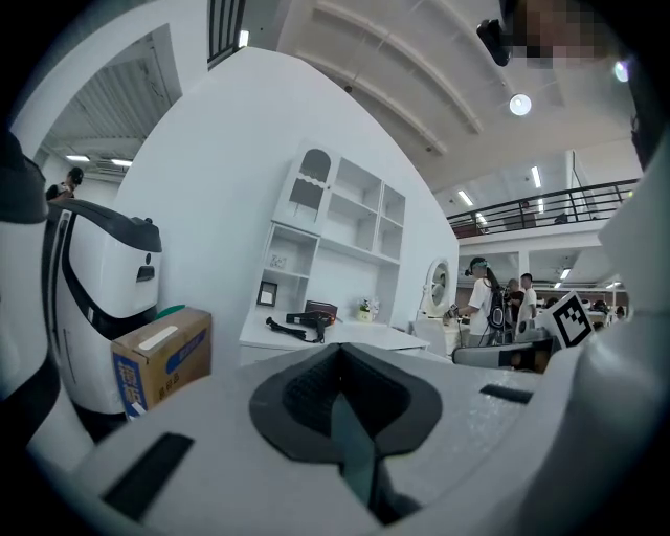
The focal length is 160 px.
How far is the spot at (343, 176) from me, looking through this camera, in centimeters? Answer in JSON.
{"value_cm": 124.5}
